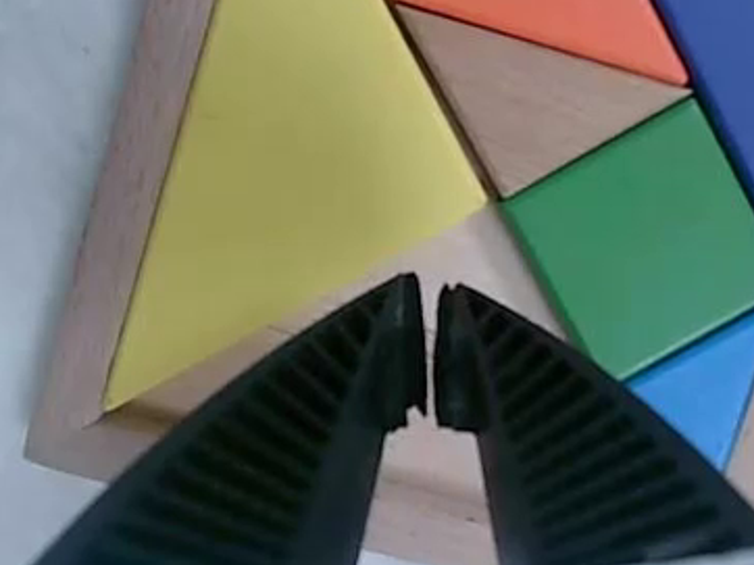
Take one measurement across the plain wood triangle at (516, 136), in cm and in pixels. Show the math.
Actual span ≈ 2.4 cm
Edges: (502, 188), (543, 48)
Span in the image = √((543 - 502)² + (188 - 48)²) = 146 px
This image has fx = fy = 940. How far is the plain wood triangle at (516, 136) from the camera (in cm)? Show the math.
Distance from the camera = focal length · actual span / span in the image = 940 · 2.4 / 146 = 15.5 cm
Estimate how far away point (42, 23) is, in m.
0.157
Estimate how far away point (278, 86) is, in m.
0.153
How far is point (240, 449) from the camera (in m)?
0.097
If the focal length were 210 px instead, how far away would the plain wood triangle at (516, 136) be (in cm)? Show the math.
Distance from the camera = focal length · actual span / span in the image = 210 · 2.4 / 146 = 3.5 cm
